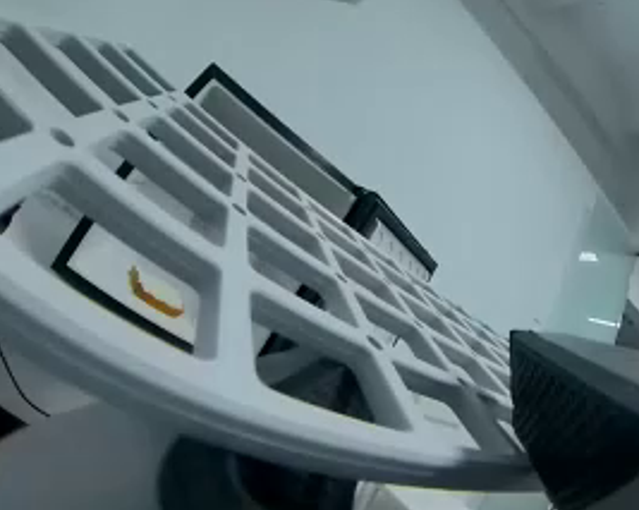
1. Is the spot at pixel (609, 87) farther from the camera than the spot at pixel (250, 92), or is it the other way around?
The spot at pixel (609, 87)
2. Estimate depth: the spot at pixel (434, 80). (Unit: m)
1.40m
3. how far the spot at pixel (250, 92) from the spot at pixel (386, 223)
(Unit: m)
0.70m
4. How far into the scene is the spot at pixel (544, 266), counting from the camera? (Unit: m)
1.77m
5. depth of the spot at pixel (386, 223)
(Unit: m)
0.79m
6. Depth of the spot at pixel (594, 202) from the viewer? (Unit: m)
1.91m
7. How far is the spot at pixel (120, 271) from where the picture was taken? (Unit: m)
0.75m
